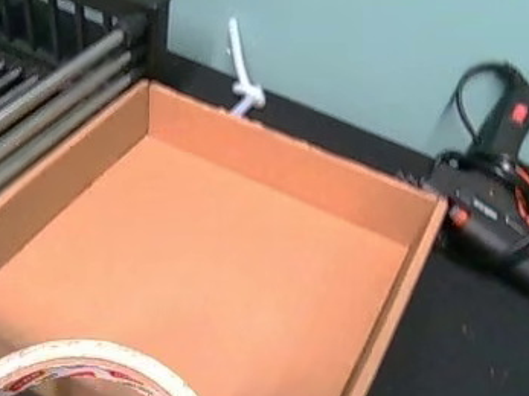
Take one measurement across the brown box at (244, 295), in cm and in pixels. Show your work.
Actual span ≈ 20.0 cm
Edge pixels: (15, 183), (380, 362)
Span in pixels = √((380 − 15)² + (362 − 183)²) = 407 px
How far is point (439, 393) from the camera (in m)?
0.29
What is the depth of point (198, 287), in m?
0.33
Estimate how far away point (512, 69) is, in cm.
36.2
